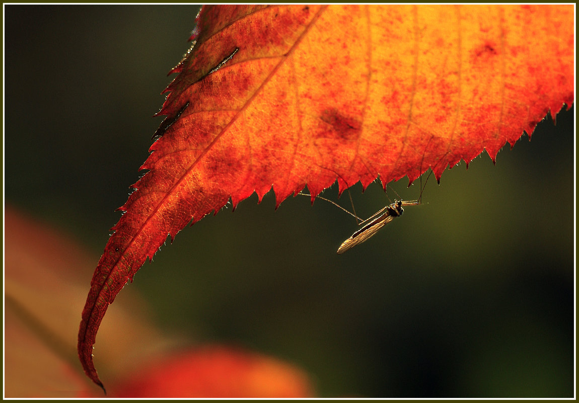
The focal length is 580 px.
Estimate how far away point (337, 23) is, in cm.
6.5
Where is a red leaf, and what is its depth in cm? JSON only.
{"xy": [332, 109], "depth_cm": 6.7}
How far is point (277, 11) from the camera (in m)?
0.07
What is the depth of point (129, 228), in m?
0.06
